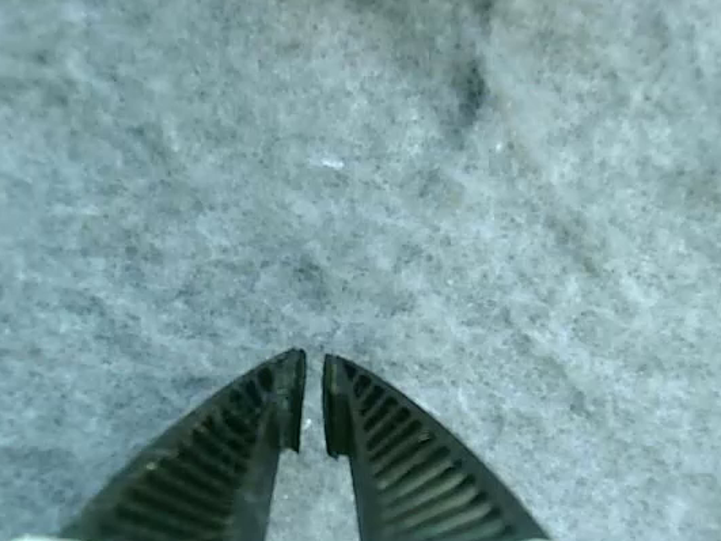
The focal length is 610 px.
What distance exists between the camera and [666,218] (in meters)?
0.15

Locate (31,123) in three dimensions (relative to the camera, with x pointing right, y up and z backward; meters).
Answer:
(-0.069, 0.031, -0.127)

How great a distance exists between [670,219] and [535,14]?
0.06 meters

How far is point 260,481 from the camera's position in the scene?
0.09 m

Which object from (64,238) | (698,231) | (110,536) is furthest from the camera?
(698,231)

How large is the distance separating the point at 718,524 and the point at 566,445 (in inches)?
1.63

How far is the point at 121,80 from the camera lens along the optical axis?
0.429 feet

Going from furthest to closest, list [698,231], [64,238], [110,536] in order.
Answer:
[698,231] > [64,238] > [110,536]

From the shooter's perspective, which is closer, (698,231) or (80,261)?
(80,261)

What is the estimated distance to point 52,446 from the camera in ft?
0.41

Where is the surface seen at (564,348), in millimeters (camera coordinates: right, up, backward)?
(47, -18, -141)

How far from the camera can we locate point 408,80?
0.14 metres

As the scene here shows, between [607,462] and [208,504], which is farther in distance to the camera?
[607,462]

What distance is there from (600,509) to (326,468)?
0.06 metres

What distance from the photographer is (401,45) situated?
141mm

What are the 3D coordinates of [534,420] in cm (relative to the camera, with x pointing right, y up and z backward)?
(3.9, -3.4, -13.9)

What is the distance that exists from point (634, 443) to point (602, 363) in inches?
0.77

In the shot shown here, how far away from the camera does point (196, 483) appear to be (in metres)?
0.09

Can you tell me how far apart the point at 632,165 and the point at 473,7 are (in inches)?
2.10

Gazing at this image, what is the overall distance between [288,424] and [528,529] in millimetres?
44

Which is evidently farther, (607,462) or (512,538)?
(607,462)

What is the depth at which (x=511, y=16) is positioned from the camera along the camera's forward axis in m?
0.14

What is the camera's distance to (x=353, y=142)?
0.14 m
